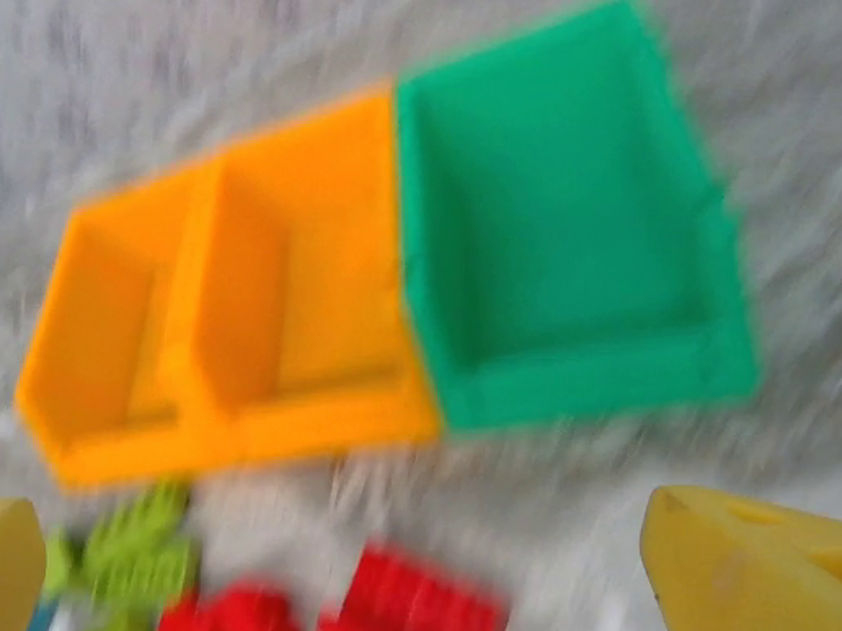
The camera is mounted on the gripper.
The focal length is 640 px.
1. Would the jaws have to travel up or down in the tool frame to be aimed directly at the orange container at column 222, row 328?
down
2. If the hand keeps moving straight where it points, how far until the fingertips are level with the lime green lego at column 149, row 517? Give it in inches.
7.4
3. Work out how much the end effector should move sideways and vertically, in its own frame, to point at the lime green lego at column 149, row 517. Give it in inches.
4.0 to the left, 7.5 down
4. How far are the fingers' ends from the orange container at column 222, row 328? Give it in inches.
9.9
